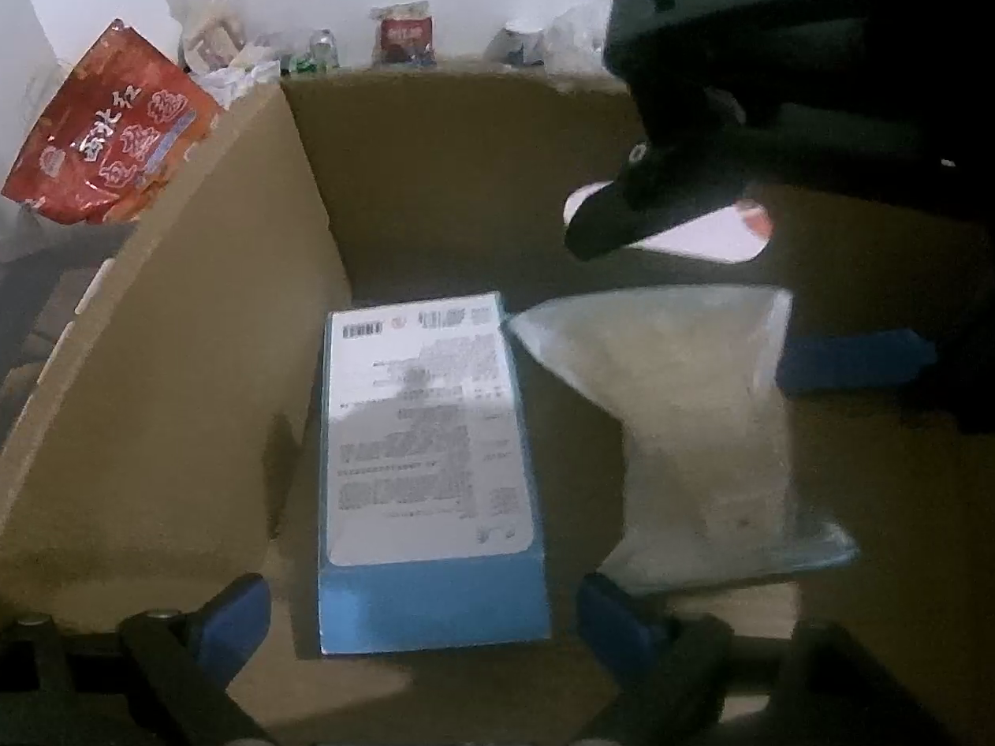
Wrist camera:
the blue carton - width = 2.8 inches
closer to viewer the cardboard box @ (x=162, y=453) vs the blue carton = The cardboard box
